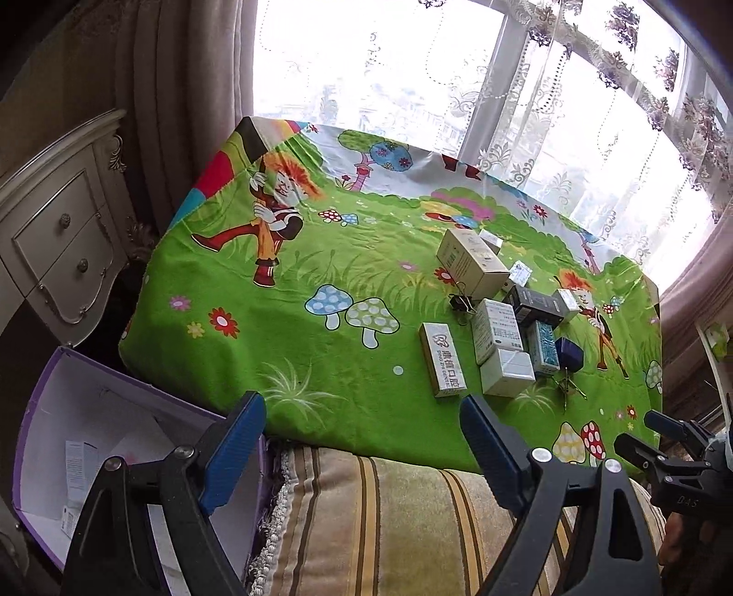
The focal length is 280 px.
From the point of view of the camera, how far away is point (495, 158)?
0.568 metres

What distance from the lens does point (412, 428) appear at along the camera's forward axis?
23.6 centimetres

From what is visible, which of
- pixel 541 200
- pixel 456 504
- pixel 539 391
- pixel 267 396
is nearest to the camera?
pixel 456 504

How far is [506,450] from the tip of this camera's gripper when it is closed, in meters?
0.075

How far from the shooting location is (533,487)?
57mm

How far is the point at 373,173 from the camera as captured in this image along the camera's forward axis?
21.31 inches

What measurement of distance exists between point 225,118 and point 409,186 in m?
0.415

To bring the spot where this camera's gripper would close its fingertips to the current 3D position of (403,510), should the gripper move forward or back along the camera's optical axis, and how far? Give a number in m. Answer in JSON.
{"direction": "forward", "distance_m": 0.021}

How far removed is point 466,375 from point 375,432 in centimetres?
11.8

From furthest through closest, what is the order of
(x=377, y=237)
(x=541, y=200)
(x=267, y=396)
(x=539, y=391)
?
1. (x=541, y=200)
2. (x=377, y=237)
3. (x=539, y=391)
4. (x=267, y=396)

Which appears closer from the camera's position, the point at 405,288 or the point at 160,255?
the point at 160,255

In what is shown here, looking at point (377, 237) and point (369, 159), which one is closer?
point (377, 237)

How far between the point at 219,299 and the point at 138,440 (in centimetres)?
20.0

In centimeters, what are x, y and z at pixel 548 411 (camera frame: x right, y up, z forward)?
(22.1, -11.2, 26.8)

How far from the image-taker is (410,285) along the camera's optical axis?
1.150ft

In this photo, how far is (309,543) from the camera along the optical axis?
131mm

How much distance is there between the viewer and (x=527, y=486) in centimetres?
5.8

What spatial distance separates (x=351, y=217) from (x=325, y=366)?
26.6 cm

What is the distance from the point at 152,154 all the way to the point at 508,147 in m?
0.822

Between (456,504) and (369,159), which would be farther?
(369,159)

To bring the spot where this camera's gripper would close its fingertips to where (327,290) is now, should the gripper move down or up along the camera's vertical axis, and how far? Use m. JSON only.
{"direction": "up", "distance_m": 0.065}

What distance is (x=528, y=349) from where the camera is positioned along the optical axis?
1.049 ft

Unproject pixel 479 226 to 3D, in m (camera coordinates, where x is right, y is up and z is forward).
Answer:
(0.236, 0.181, 0.508)

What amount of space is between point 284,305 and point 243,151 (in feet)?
0.817

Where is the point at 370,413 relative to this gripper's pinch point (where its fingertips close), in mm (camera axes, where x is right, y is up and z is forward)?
(8, -50, 107)

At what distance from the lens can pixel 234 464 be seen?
0.253 ft

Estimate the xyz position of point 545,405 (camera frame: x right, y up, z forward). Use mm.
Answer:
(219, -104, 272)
